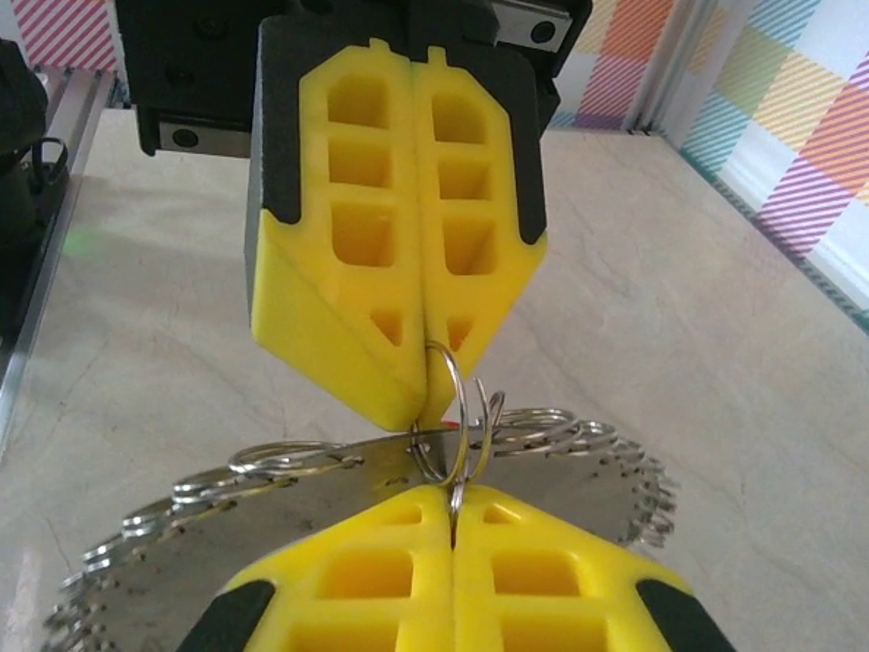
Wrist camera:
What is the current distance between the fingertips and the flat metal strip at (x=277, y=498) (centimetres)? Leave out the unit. 3.4
